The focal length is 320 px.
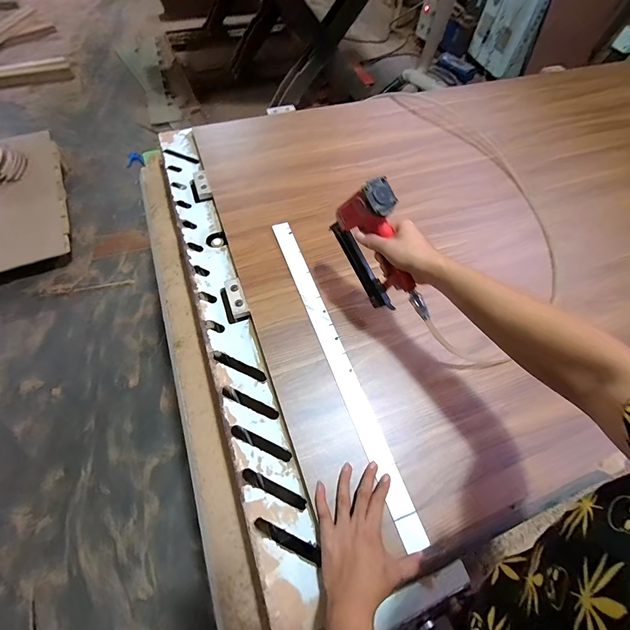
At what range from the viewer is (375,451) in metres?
0.572

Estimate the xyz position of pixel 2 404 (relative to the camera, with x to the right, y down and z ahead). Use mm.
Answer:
(-1404, 401, 1432)

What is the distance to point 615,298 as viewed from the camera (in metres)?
0.762

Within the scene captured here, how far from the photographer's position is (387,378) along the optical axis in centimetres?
63.2

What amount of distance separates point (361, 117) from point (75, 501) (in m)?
1.826

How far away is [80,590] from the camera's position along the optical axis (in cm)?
113.5

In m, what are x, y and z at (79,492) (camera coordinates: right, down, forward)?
(-0.945, 0.713, 1.280)

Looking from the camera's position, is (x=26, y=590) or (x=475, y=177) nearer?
(x=475, y=177)

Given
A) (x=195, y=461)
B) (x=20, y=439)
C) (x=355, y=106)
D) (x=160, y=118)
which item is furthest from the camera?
(x=160, y=118)

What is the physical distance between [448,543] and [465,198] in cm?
84.1

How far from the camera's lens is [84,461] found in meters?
1.328

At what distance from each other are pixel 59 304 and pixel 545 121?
2.487 metres

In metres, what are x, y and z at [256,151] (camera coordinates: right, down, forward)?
(-0.172, -0.484, 0.945)

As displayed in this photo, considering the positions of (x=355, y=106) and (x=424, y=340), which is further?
(x=355, y=106)

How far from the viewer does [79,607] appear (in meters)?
1.113

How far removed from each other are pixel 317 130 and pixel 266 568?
1178 millimetres

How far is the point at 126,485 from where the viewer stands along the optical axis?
1300 mm

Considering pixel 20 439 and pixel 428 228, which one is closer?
pixel 428 228

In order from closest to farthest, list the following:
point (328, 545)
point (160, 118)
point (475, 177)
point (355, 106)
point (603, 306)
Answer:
point (328, 545), point (603, 306), point (475, 177), point (355, 106), point (160, 118)

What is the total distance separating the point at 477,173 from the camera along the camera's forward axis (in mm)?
955

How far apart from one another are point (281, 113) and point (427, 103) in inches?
19.63

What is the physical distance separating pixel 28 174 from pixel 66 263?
0.658m

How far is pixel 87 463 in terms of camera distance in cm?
132.8
